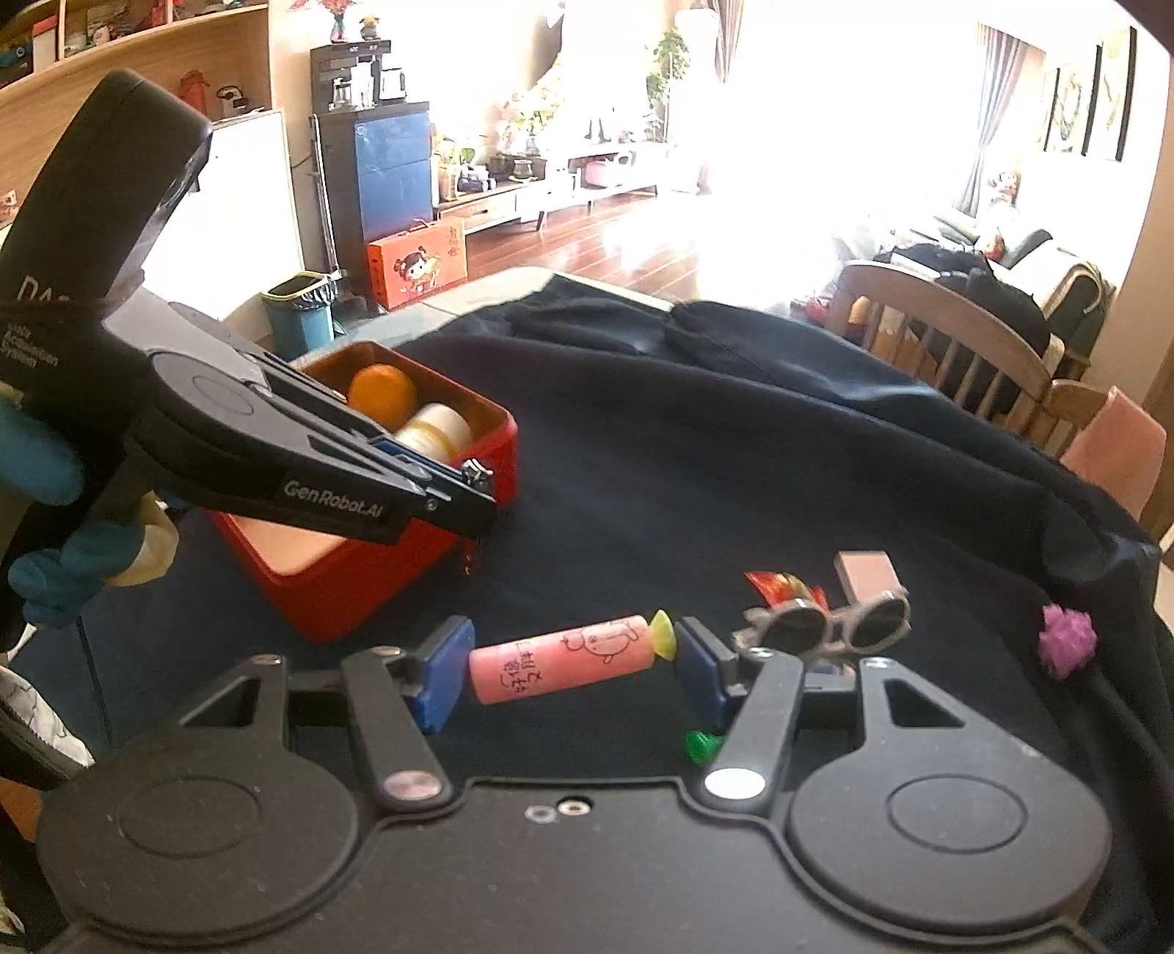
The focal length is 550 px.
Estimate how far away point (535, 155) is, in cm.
274.3
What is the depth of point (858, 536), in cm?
36.1
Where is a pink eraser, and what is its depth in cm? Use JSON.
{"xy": [866, 574], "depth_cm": 33.0}
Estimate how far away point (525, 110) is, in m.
2.64
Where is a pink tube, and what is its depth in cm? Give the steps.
Location: (605, 650)
Edge pixels: (556, 632), (568, 688)
Span in pixels = √((568 − 556)² + (688 − 632)²) = 57 px
Actual span ≈ 1.5 cm
Depth = focal length × actual span / span in pixels = 550 × 1.5 / 57 = 14.5 cm
